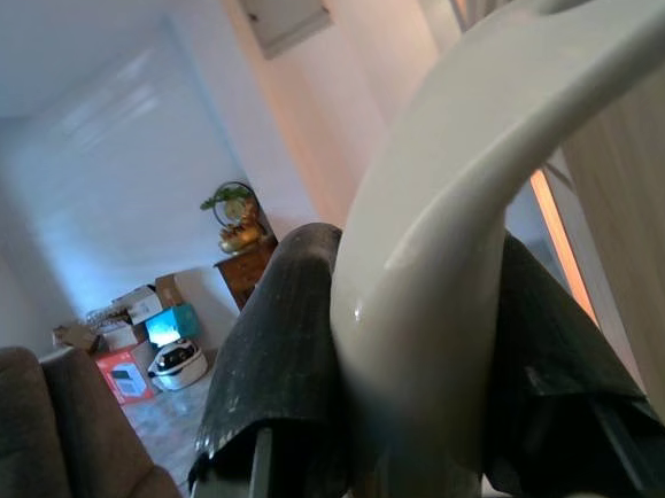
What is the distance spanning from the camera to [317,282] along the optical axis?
0.066 metres

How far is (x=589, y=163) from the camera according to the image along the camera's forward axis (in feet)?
2.106

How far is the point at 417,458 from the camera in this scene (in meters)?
0.061

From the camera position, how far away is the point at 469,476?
6.6 centimetres

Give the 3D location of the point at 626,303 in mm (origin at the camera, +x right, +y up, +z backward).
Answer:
(439, -81, -688)

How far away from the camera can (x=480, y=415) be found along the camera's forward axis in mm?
62

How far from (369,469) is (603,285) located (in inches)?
31.25

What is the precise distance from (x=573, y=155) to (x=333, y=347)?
69.3cm

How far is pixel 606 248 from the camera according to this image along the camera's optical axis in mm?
673

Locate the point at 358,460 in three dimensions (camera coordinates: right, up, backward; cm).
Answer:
(0.4, -2.9, -6.3)

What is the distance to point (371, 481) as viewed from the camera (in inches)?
2.50

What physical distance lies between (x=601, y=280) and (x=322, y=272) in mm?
800

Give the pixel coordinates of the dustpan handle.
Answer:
(474, 205)

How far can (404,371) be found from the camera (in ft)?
0.183
